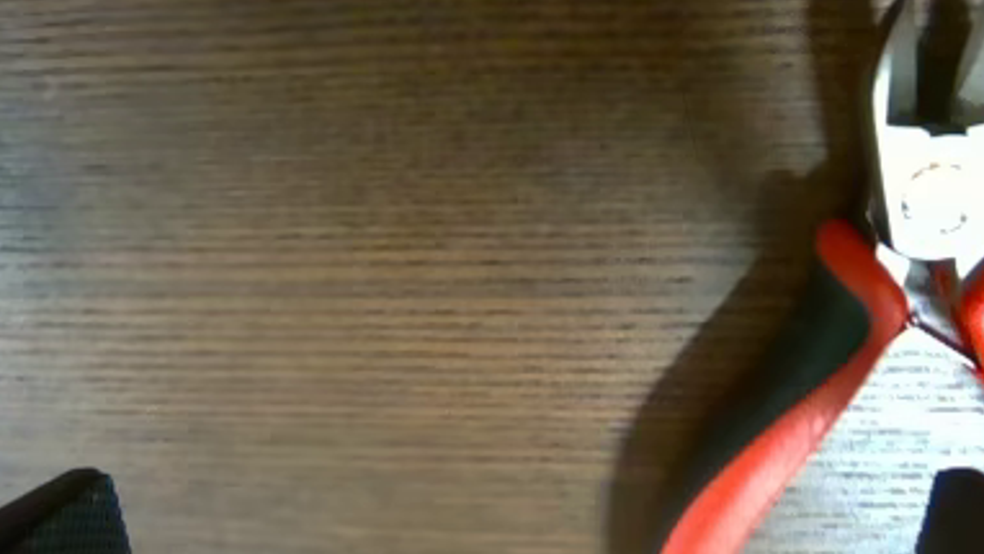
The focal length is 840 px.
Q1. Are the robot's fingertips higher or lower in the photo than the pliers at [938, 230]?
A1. lower

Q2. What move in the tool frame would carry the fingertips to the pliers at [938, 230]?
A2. right 0.049 m, up 0.029 m, forward 0.014 m

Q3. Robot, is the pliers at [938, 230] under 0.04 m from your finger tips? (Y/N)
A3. N

